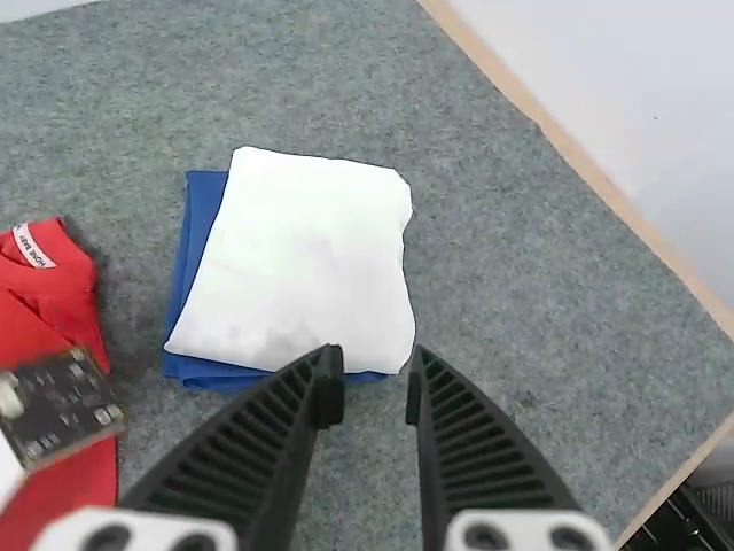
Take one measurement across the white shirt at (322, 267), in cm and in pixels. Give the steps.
True size ≈ 12.0 cm
Endpoints: (203, 251), (404, 279)
Size in pixels = √((404 − 203)² + (279 − 251)²) = 203 px
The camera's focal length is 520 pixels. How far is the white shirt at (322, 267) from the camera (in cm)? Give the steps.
Distance = focal length × true size ÷ size in pixels = 520 × 12.0 ÷ 203 = 30.7 cm
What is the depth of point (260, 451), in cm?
9.7
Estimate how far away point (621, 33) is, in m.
0.37
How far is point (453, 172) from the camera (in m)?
0.39
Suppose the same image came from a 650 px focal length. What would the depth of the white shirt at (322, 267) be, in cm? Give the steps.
Distance = focal length × true size ÷ size in pixels = 650 × 12.0 ÷ 203 = 38.4 cm
